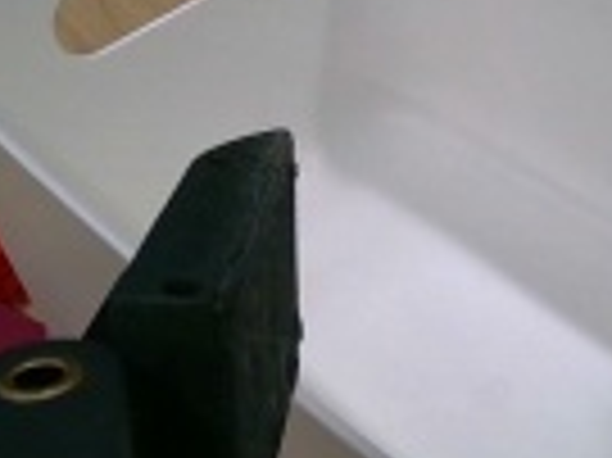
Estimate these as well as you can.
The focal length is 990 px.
Operator: Tell me the distance from the viewpoint to the point at <364, 428>.
Options: 147 millimetres | 294 millimetres | 587 millimetres
Robot: 294 millimetres
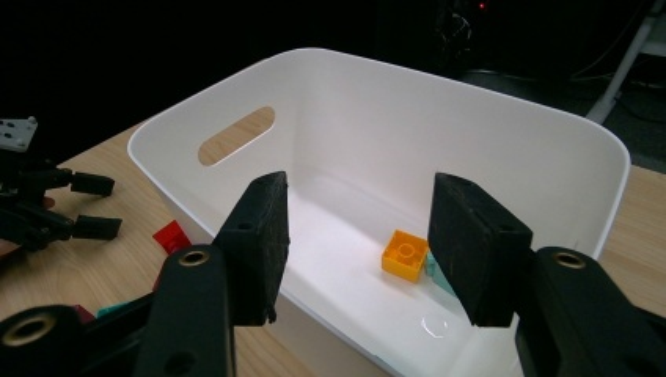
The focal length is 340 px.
Operator: Tell me the distance from the viewpoint to the point at <374, 140>.
Options: 313 millimetres | 1212 millimetres | 616 millimetres | 2385 millimetres
Robot: 313 millimetres
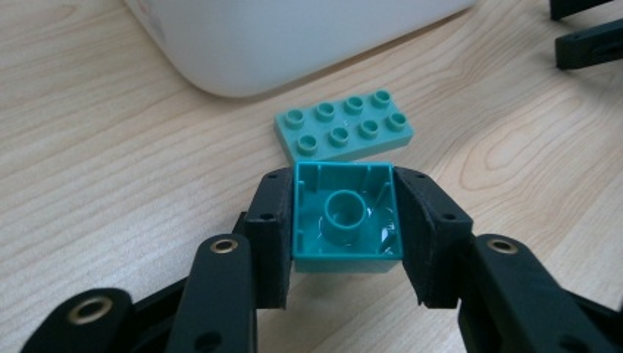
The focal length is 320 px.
Operator: Tell me the distance from the viewpoint to the point at <240, 159>.
Options: 74 millimetres | 36 millimetres | 150 millimetres
Robot: 150 millimetres
